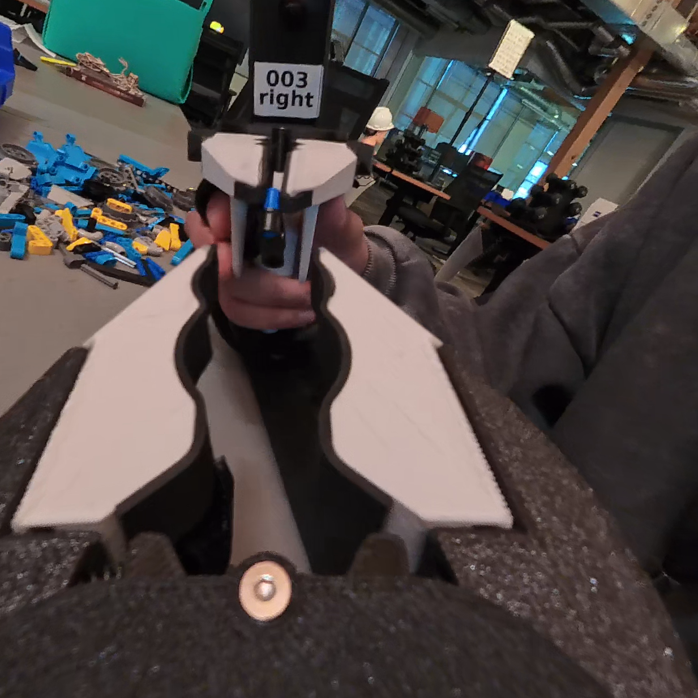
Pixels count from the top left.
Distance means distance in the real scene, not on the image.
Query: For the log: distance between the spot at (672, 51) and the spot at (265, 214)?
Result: 588.0 centimetres
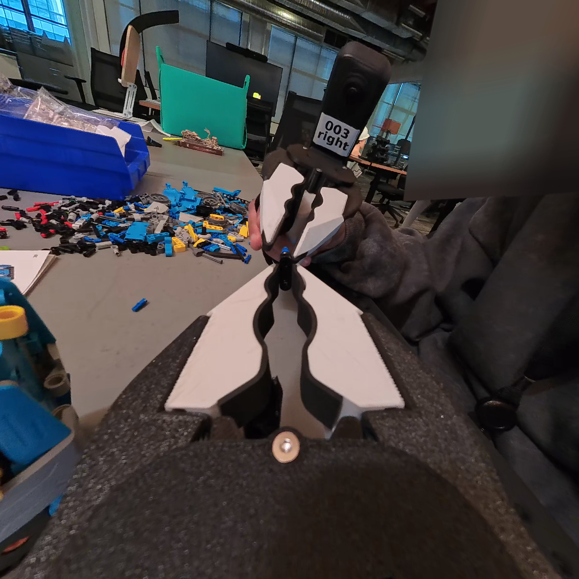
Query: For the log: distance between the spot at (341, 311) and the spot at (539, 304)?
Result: 26.5 centimetres
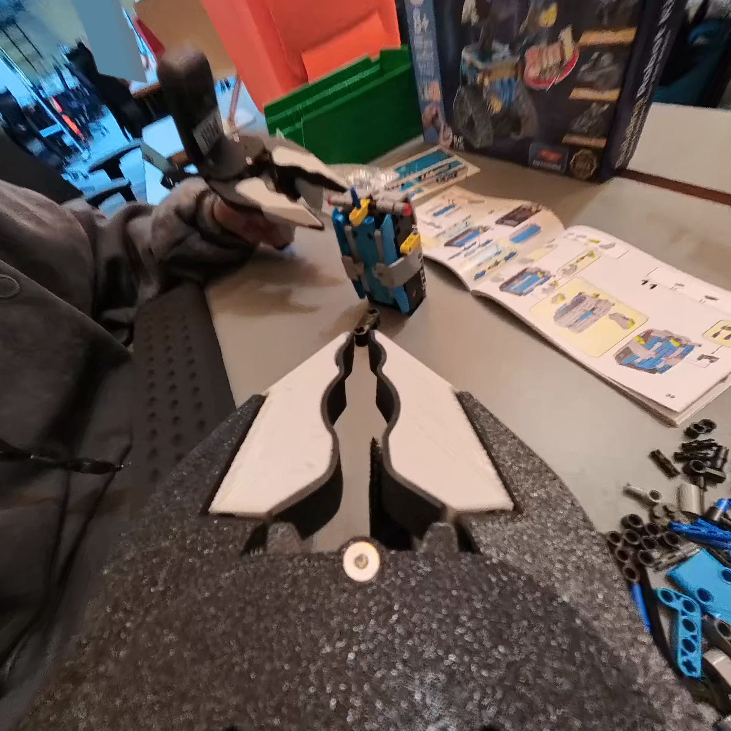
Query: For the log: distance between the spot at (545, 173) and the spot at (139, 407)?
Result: 55.3 centimetres
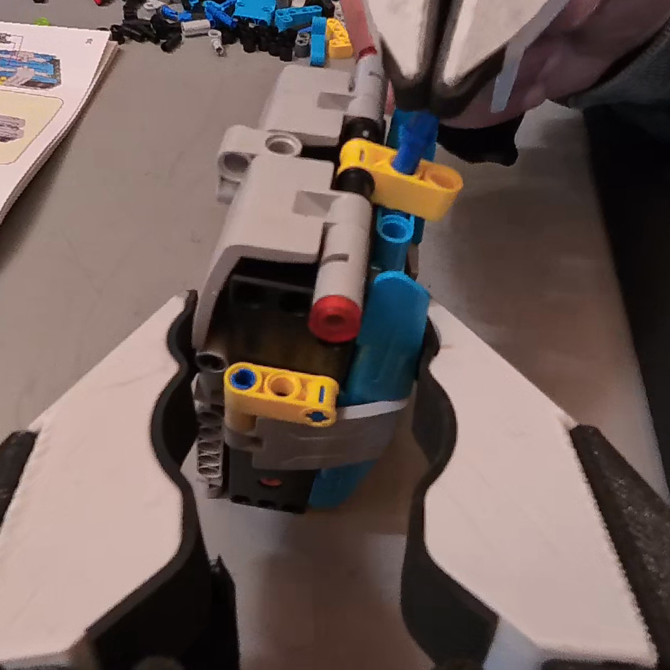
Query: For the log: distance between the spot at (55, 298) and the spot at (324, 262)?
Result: 16.3 centimetres
